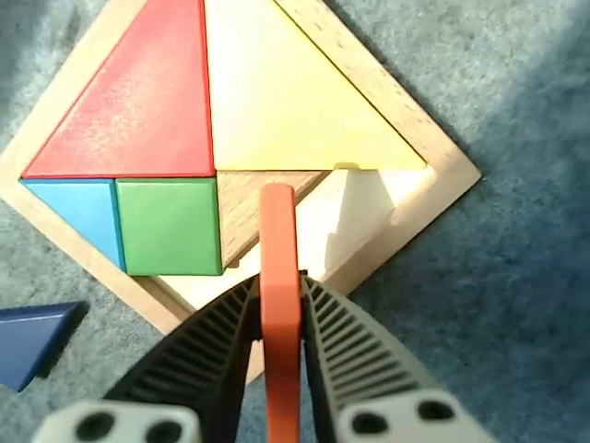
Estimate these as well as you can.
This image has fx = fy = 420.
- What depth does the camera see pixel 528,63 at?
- About 12.8 cm
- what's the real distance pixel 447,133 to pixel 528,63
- About 3.1 cm
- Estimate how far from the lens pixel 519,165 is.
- About 13.7 cm
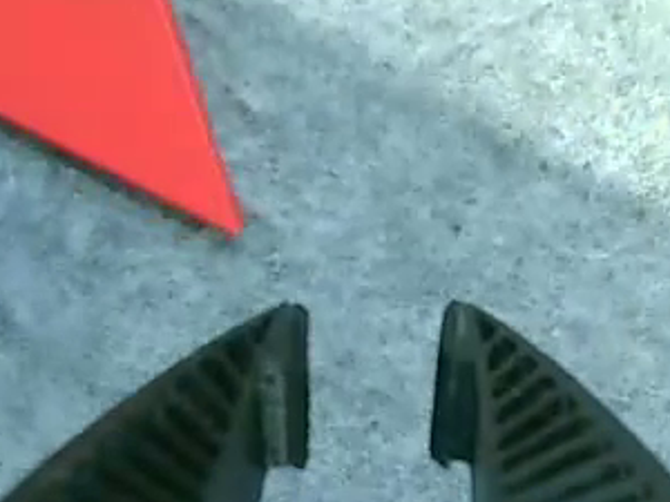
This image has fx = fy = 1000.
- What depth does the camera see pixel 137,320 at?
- About 19.5 cm
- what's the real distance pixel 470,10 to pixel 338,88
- About 2.8 cm
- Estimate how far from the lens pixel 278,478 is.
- About 20.8 cm
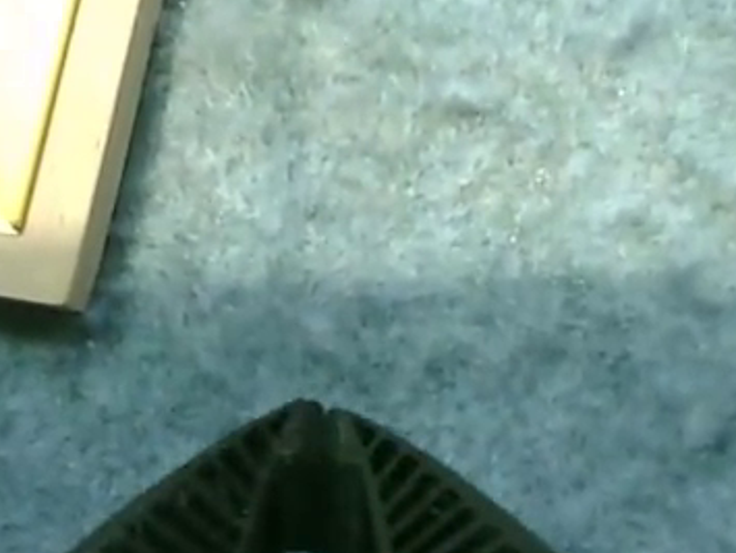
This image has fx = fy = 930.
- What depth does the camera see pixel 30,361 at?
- About 14.5 cm
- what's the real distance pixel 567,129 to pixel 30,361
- About 9.0 cm
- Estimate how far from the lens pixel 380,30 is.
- About 14.9 cm
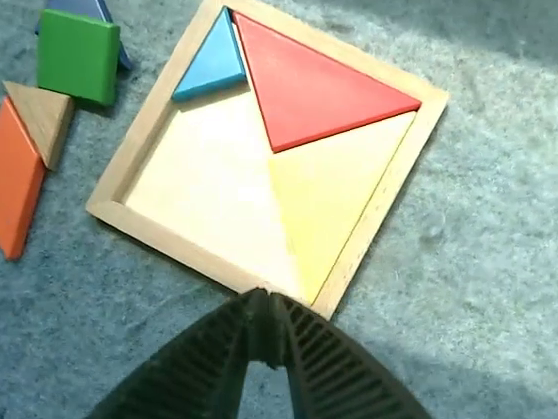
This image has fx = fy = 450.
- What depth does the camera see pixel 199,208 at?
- About 20.6 cm
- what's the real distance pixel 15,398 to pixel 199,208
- About 12.0 cm
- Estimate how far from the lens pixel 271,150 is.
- About 20.5 cm
